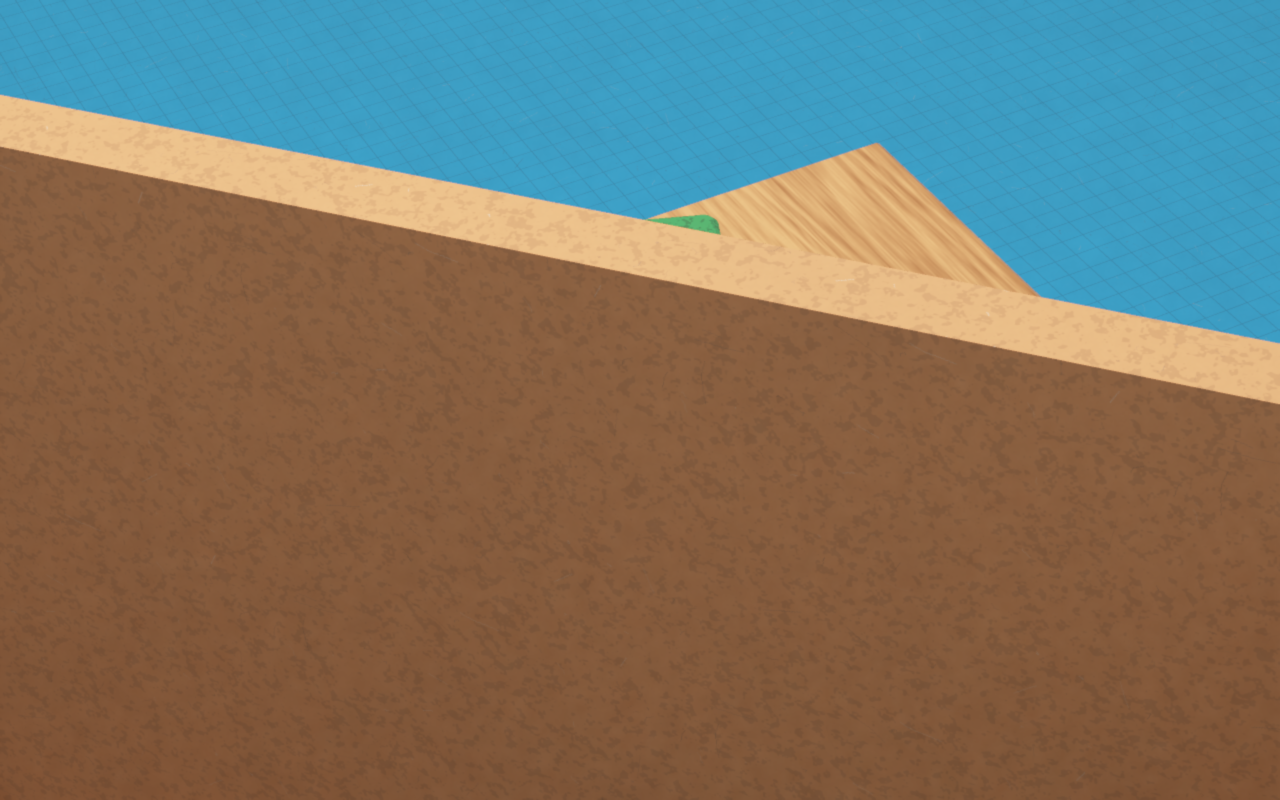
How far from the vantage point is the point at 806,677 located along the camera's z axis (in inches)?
12.75

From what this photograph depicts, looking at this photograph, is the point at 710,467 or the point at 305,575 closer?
the point at 710,467

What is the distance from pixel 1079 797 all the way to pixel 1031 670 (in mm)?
21

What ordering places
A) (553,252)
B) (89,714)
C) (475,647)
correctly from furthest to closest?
(89,714)
(475,647)
(553,252)

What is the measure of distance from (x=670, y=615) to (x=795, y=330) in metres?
0.051

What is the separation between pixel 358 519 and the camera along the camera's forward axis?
33.7 centimetres

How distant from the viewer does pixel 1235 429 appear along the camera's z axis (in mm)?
276

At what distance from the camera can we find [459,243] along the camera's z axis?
30.1cm

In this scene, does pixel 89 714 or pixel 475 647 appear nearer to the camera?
pixel 475 647

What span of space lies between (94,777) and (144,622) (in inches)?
1.59

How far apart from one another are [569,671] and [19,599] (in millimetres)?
87

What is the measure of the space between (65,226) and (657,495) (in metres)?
0.080

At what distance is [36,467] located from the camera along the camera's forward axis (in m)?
0.355

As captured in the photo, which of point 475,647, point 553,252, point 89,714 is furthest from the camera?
point 89,714

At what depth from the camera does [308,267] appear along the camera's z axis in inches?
12.30

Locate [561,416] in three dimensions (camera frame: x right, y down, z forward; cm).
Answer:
(-0.9, 0.2, 31.2)

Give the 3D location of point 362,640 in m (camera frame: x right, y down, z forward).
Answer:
(-0.037, 0.032, 0.352)

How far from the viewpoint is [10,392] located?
13.68 inches

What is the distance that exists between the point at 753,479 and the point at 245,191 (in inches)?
2.68

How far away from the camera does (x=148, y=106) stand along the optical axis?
2.040 m

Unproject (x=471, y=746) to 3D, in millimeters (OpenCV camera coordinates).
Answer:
(-23, 47, 357)

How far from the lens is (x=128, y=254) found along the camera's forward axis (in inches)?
12.70
